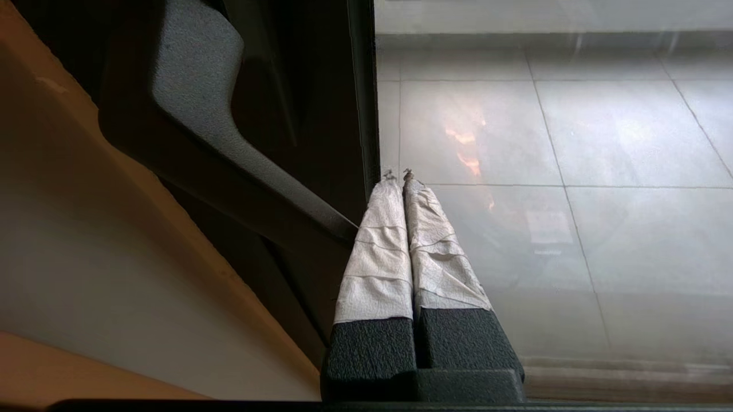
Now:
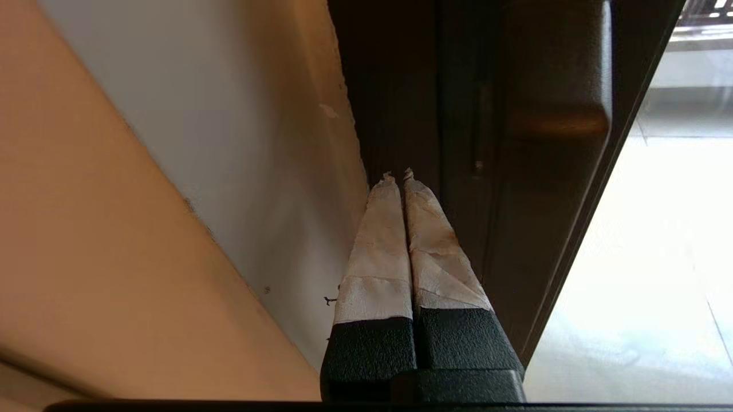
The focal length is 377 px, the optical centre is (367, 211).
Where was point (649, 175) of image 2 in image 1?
[536, 117]
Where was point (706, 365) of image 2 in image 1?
[571, 280]
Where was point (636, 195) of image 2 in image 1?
[525, 136]
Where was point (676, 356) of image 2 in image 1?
[550, 276]
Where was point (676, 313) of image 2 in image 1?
[552, 240]
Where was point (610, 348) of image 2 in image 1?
[499, 275]
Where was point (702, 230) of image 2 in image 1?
[575, 166]
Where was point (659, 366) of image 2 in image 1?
[537, 285]
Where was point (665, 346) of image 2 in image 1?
[542, 268]
